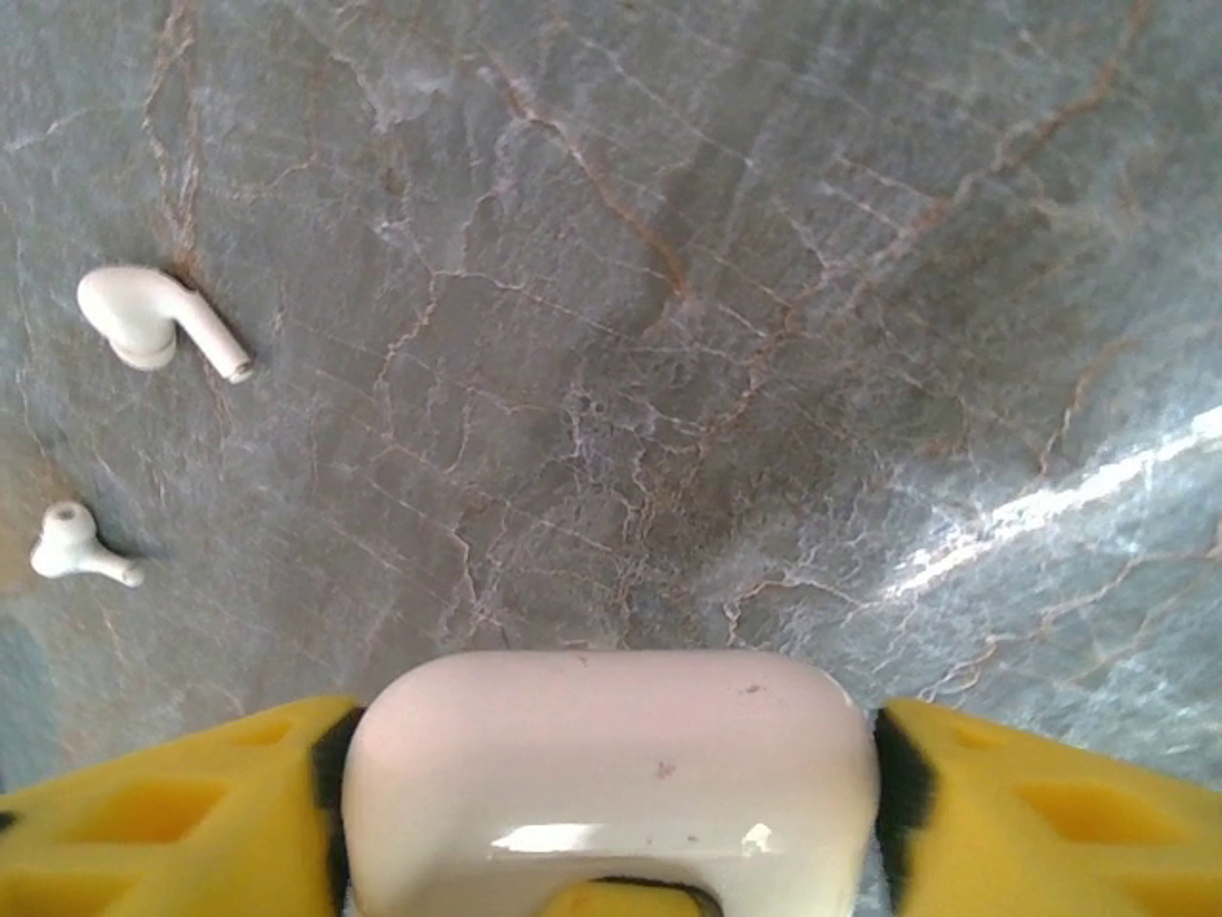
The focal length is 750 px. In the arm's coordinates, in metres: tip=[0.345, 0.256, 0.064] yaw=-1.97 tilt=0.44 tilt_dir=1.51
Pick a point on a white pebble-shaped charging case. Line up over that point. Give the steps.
White pebble-shaped charging case: at (611, 765)
Where the gripper would land: (730, 520)
Offset right in the image ≈ 0.005 m (measured parallel to the ground, though from here the point appears left of the landing spot)
Offset up in the image ≈ 0.016 m (measured parallel to the ground, though from here the point appears below the landing spot)
Image right, in the arm's axes = (cos(yaw), sin(yaw)) = (cos(-1.97), sin(-1.97)) = (-0.389, -0.921)
Image up, in the arm's axes = (-sin(yaw), cos(yaw)) = (0.921, -0.389)
Move = offset right × image right + offset up × image up = 0.005 × (-0.389, -0.921) + 0.016 × (0.921, -0.389) = (0.013, -0.011) m
Goal = tip + move = (0.345, 0.256) + (0.013, -0.011) = (0.358, 0.245) m
Distance to move = √(0.013² + (-0.011)²) = 0.017 m
Lined up already (within 0.02 m)? 0.017 < 0.02, so yes
